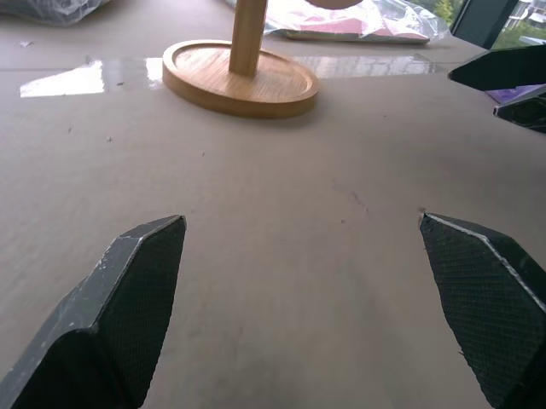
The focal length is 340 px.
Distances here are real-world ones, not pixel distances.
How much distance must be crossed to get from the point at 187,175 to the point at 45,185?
6.3cm

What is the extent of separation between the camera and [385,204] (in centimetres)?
18.9

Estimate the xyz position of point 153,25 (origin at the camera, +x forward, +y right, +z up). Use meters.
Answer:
(0.366, -0.131, 0.198)

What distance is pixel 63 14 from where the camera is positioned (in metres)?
0.305

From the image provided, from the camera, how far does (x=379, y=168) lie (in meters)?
0.220

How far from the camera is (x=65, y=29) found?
0.306m

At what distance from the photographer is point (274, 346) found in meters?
0.112

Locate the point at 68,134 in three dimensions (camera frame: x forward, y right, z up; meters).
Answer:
(0.183, -0.112, 0.040)

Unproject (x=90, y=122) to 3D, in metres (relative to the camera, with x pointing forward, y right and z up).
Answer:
(0.197, -0.107, 0.050)

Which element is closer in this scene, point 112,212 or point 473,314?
point 473,314

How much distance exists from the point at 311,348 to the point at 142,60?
0.274 m

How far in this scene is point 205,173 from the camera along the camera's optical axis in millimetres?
180

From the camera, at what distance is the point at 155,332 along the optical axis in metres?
0.078

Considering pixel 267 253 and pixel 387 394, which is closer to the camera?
pixel 387 394

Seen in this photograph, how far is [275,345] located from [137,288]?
2.35 inches

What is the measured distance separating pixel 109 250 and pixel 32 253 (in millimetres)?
71

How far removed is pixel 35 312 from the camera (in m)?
0.105

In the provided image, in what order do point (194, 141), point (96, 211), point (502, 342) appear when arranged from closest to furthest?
point (502, 342) → point (96, 211) → point (194, 141)

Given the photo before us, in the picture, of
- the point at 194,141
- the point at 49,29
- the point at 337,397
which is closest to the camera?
the point at 337,397

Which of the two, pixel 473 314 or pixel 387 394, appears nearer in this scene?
pixel 473 314

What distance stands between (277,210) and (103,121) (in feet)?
0.398

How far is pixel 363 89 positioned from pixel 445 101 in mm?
95

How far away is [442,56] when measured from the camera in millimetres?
530
